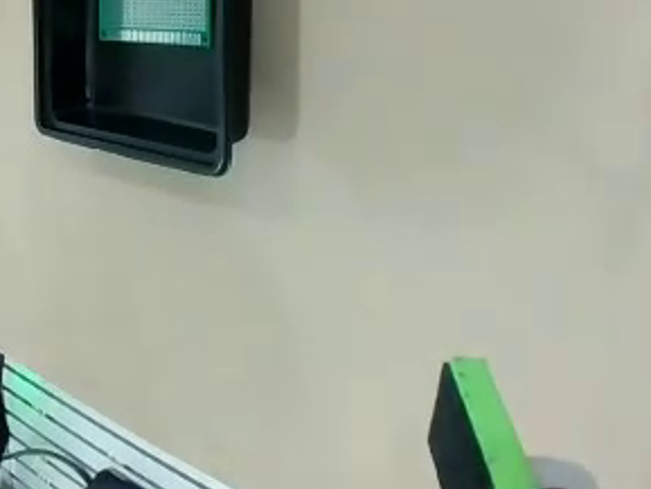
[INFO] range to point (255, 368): 15.7 in
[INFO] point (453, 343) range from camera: 13.0 in
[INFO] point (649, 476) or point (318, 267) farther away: point (318, 267)
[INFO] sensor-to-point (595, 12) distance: 10.4 in
